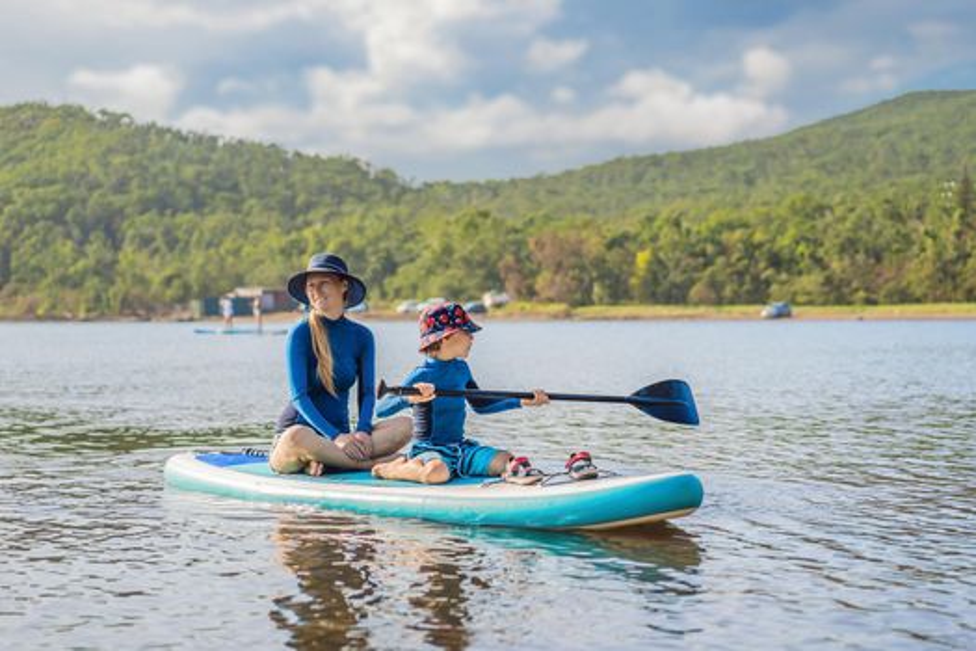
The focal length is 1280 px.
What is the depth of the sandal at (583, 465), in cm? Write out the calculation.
Edges: (564, 468), (598, 468)
Physical size ≈ 30.4 cm
Size in pixels = 598 - 564 = 34 px
Depth = focal length × physical size / size in pixels = 1280 × 30.4 / 34 = 1144.5 cm
